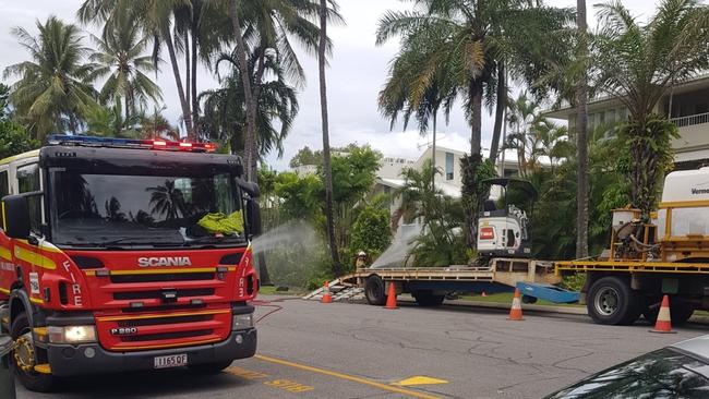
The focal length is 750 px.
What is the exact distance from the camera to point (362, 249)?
2978 cm

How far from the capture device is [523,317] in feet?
56.3

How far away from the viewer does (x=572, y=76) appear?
19141 millimetres

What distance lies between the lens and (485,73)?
87.6ft

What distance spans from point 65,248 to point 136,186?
109 cm

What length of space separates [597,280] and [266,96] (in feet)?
78.7

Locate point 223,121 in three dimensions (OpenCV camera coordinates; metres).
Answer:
(-6.49, -3.85, 37.06)

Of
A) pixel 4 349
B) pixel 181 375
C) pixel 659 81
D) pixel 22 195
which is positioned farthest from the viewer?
pixel 659 81

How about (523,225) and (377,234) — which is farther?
(377,234)

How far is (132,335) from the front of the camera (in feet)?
25.5

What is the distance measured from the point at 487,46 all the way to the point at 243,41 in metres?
12.7

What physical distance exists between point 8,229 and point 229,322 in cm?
251

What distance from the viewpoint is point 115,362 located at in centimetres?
763

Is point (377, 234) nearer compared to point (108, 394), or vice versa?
point (108, 394)

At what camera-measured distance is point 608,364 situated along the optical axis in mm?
10156

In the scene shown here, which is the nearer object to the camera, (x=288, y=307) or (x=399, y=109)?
(x=288, y=307)

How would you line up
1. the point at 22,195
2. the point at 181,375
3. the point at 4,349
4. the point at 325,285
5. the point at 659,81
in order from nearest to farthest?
1. the point at 4,349
2. the point at 22,195
3. the point at 181,375
4. the point at 659,81
5. the point at 325,285

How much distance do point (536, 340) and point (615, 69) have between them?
362 inches

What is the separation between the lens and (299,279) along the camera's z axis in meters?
33.2

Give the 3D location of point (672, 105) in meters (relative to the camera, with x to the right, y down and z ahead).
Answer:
(14.82, -4.40, 34.97)

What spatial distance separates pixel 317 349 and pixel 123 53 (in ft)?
125

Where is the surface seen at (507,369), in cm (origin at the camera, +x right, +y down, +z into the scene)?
(202, 223, 987)

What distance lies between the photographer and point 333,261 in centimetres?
3000
